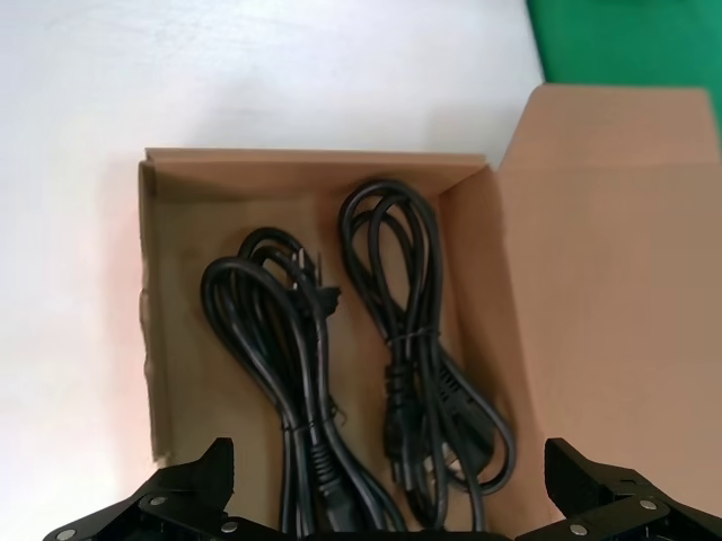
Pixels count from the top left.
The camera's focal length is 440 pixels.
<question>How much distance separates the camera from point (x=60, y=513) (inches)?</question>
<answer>Around 7.1 inches</answer>
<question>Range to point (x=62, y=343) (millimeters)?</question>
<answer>Around 192 millimeters</answer>
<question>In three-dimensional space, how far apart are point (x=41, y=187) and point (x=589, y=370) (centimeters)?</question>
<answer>Around 28.3 centimeters</answer>
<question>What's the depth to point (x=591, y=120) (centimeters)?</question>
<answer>Around 25.6 centimeters</answer>
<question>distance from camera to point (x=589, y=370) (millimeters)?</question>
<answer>Around 231 millimeters</answer>
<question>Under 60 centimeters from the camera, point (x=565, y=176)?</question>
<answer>Yes</answer>
